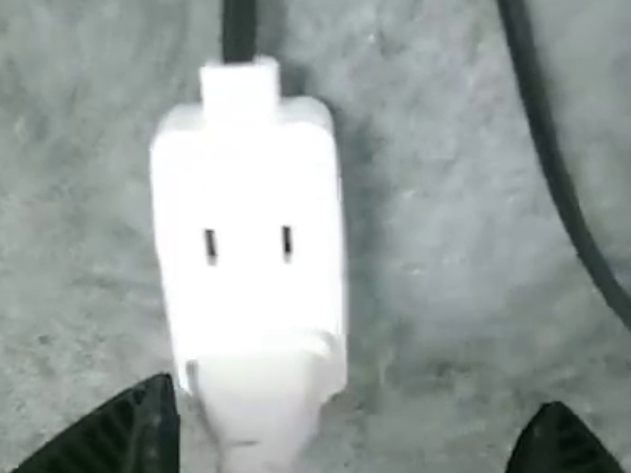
| lens-to-white plug @ (257, 383) distance (cm) | 12 |
| distance camera to the white outlet socket @ (249, 223) (cm) | 11 |
| point (383, 59) camera depth (cm) | 12 |
| depth order point (287, 418) vs point (501, 172) - farther | point (501, 172) |
| point (42, 71) depth (from camera) (cm) | 12 |
